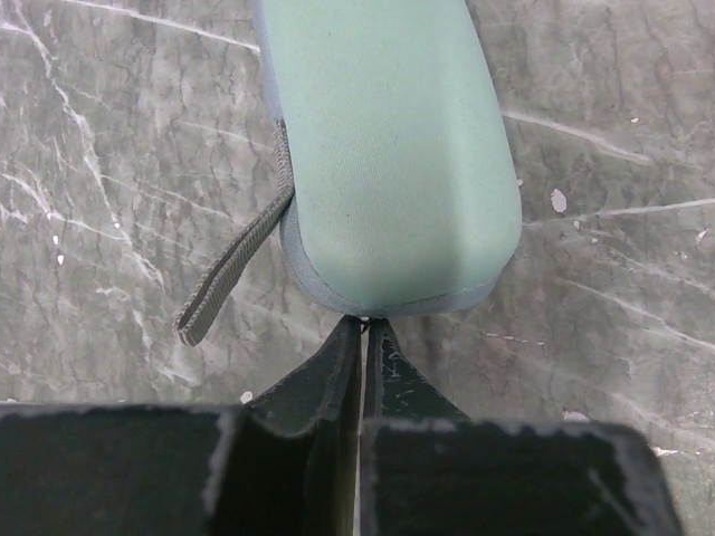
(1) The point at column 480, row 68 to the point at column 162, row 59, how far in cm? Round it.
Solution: roughly 17 centimeters
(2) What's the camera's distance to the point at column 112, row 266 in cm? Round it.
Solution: roughly 23 centimeters
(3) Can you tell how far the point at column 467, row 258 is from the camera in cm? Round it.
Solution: roughly 13 centimeters
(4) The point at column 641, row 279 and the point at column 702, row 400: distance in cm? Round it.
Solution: roughly 4 centimeters
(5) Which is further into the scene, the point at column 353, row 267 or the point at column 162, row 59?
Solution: the point at column 162, row 59
